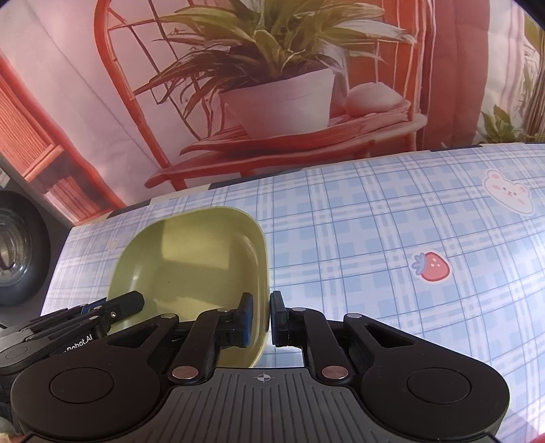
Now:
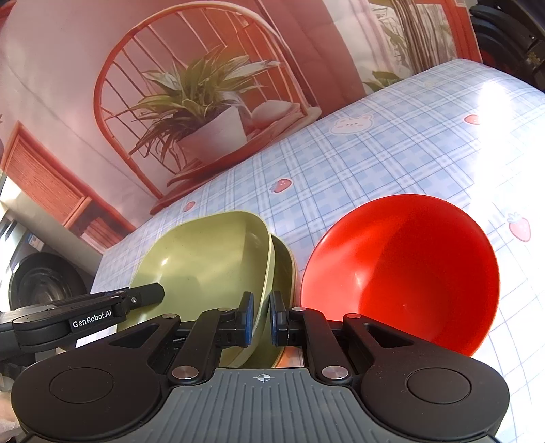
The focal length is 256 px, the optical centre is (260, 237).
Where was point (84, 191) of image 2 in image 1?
[55, 136]
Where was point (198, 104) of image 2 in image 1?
[280, 45]
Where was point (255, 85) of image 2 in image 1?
[373, 53]
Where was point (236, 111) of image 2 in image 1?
[331, 78]
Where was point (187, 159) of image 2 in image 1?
[226, 124]
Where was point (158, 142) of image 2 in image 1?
[189, 85]
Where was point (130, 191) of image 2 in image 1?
[122, 148]
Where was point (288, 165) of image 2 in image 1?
[437, 224]
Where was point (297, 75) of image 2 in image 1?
[425, 68]
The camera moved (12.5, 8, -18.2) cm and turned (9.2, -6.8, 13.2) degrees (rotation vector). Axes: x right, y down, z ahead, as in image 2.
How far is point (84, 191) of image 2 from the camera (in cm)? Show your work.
Match in image 1: (55, 136)
Lens distortion: too large to triangulate
Depth ~ 52.3 cm
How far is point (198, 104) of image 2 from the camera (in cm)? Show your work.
Match in image 1: (280, 45)
Lens distortion: too large to triangulate
Depth ~ 43.6 cm
